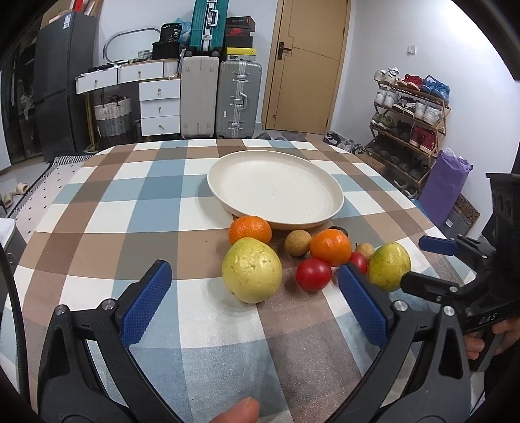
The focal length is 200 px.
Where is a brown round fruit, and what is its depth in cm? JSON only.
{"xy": [296, 242], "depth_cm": 21.0}
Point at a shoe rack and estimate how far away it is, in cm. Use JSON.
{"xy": [409, 110], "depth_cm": 110.4}
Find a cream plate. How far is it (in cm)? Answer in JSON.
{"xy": [276, 188], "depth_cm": 32.2}
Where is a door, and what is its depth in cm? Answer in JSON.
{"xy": [305, 65], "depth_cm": 192.5}
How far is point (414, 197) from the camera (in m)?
1.253
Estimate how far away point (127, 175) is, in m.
0.320
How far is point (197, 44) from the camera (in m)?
1.225
